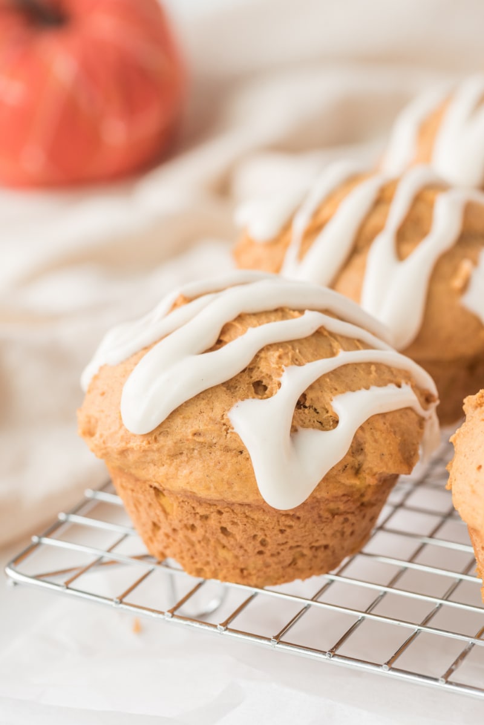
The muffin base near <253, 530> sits 30.5 cm from the camera.
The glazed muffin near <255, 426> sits 28.9 cm from the camera.
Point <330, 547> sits 31.4 cm from the camera.
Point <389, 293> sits 34.3 cm from the camera.
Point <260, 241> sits 37.5 cm from the camera.
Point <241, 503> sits 29.8 cm from the camera.
